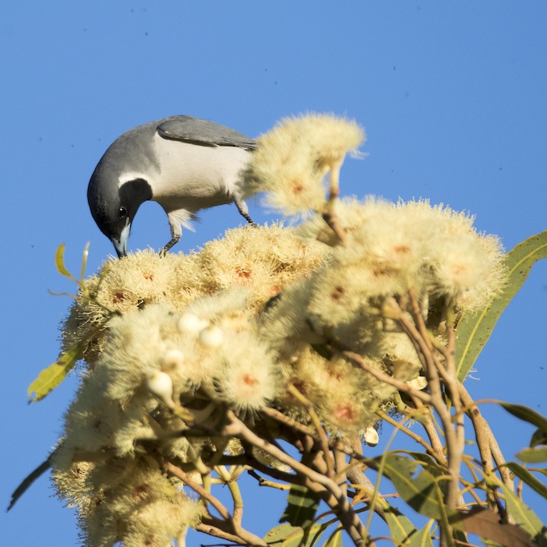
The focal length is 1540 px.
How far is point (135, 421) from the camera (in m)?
0.940
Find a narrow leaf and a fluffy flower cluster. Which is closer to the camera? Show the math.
Narrow leaf: pixel (516, 279), depth ≈ 113.4 cm
Fluffy flower cluster: pixel (301, 160), depth ≈ 94.1 cm
Depths: 94.1 < 113.4
Closer to the camera: fluffy flower cluster
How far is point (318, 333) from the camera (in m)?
0.940
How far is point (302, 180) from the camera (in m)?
0.935
